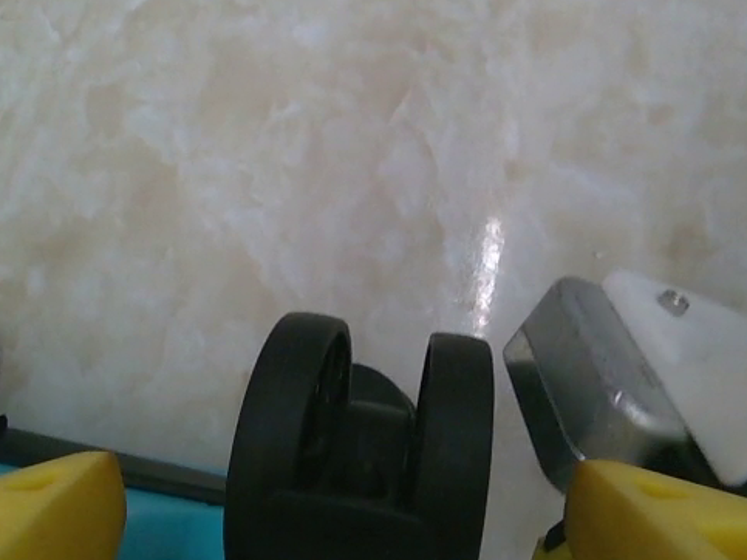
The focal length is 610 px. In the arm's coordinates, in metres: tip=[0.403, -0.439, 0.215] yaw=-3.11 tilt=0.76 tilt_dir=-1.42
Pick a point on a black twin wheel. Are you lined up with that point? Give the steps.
Black twin wheel: pixel (365, 472)
Where the gripper would land if it went straight down: (348, 486)
Error right in the picture ≈ 0.003 m
Error up in the picture ≈ 0.003 m
Picture right, in the arm's axes = (cos(yaw), sin(yaw)) = (cos(-3.11), sin(-3.11)) = (-1.000, -0.032)
Picture up, in the arm's axes = (-sin(yaw), cos(yaw)) = (0.032, -1.000)
Move = error right * picture right + error up * picture up = 0.003 * (-1.000, -0.032) + 0.003 * (0.032, -1.000) = (-0.003, -0.003) m
New position = tip + move = (0.403, -0.439) + (-0.003, -0.003) = (0.400, -0.442) m
Length of the move = sqrt((-0.003)^2 + (-0.003)^2) = 0.004 m
Lined up (within 0.02 m)? 0.004 < 0.02, so yes
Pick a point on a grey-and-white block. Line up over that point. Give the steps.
Grey-and-white block: pixel (628, 370)
Where the gripper would land if it went straight down: (348, 486)
Error right in the picture ≈ 0.048 m
Error up in the picture ≈ 0.020 m
Picture right, in the arm's axes = (cos(yaw), sin(yaw)) = (cos(-3.11), sin(-3.11)) = (-1.000, -0.032)
Picture up, in the arm's axes = (-sin(yaw), cos(yaw)) = (0.032, -1.000)
Move = error right * picture right + error up * picture up = 0.048 * (-1.000, -0.032) + 0.020 * (0.032, -1.000) = (-0.047, -0.022) m
New position = tip + move = (0.403, -0.439) + (-0.047, -0.022) = (0.356, -0.461) m
Length of the move = sqrt((-0.047)^2 + (-0.022)^2) = 0.052 m
Lined up before the move (within 0.02 m)? 0.052 >= 0.02, so no
